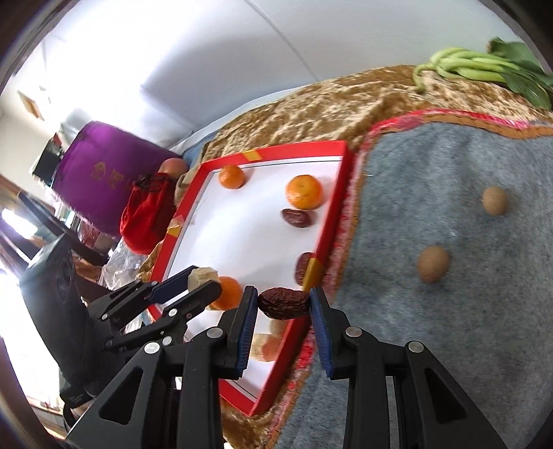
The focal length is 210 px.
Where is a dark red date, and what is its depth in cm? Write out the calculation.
Location: (284, 304)
Edge pixels: (283, 287), (283, 320)
Span in the image = 320 - 287 = 33 px
True span: about 1.9 cm
Distance = focal length * true span / span in the image = 210 * 1.9 / 33 = 12.1 cm
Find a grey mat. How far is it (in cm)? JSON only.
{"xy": [449, 327], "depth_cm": 10.0}
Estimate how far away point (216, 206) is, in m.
0.303
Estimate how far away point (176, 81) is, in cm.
34.7
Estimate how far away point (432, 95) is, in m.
0.156
